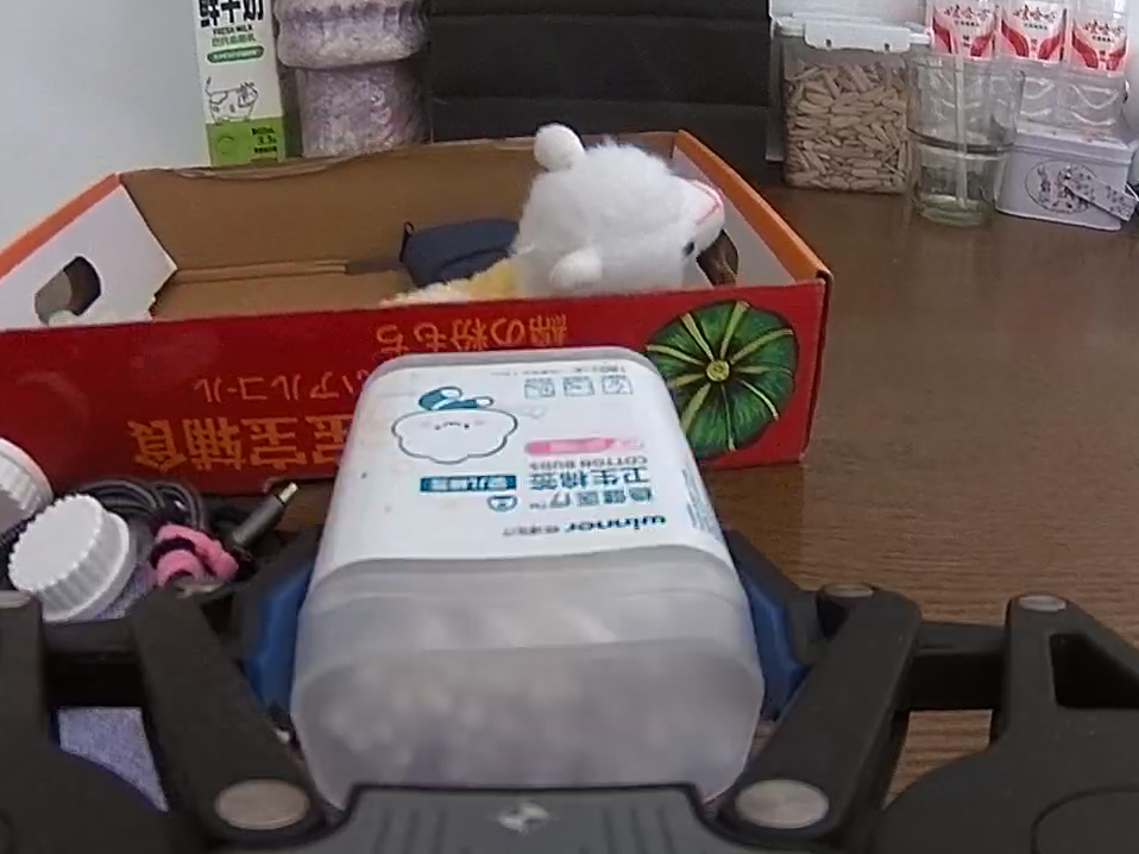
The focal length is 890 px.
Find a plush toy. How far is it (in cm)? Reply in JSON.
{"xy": [621, 221], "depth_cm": 25.7}
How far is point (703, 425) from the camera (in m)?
0.29
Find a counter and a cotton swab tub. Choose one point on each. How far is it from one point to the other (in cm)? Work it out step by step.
Counter: at (1120, 489), depth ≈ 27.1 cm
Cotton swab tub: at (526, 525), depth ≈ 11.5 cm
Difference in the image plane ≈ 22.2 cm
Depth difference = 27.1 − 11.5 = 15.6 cm
Distance = √(difference in the image plane² + depth difference²) = √(22.2² + 15.6²) = 27.1 cm
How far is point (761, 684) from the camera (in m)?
0.10
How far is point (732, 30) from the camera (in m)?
0.59
